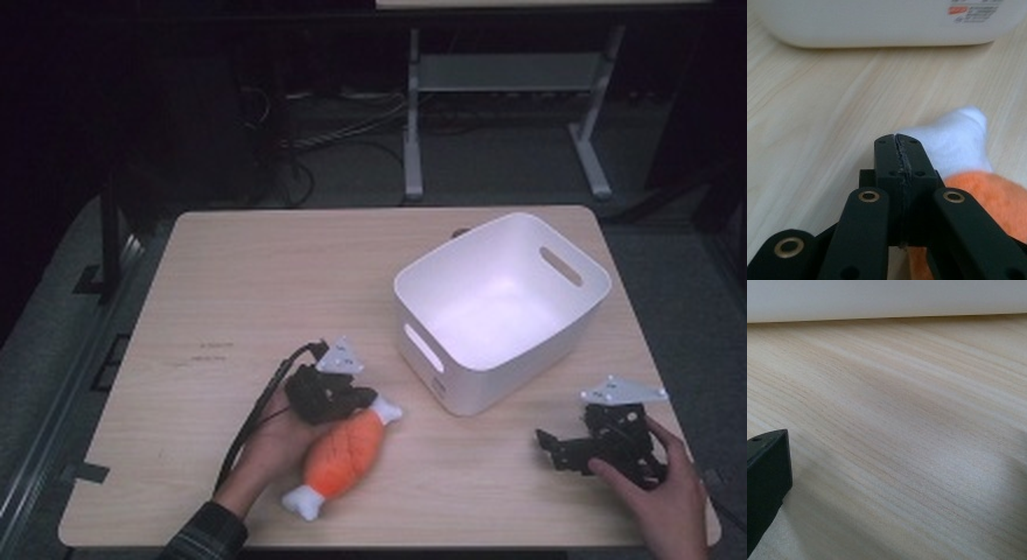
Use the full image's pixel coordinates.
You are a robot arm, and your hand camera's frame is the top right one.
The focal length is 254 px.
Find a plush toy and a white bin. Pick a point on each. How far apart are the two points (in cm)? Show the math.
Plush toy: pixel (999, 197), depth ≈ 9.3 cm
White bin: pixel (887, 22), depth ≈ 14.0 cm
Gap in the image plane ≈ 9.5 cm
Depth gap = 14.0 - 9.3 = 4.7 cm
Straight-line distance = sqrt(gap in the image plane^2 + depth gap^2) = sqrt(9.5^2 + 4.7^2) = 10.6 cm
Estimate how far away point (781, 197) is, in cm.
12.5
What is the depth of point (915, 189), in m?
0.078
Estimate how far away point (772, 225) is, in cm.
12.0
